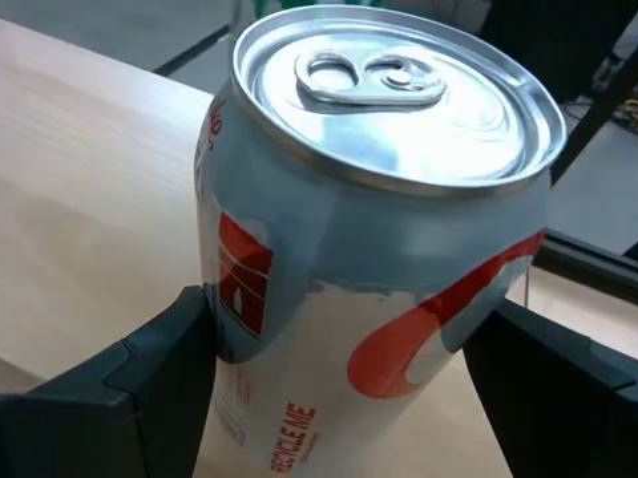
* **Cam view up-or-down from the tool axis for the soda can @ (383, 138):** up
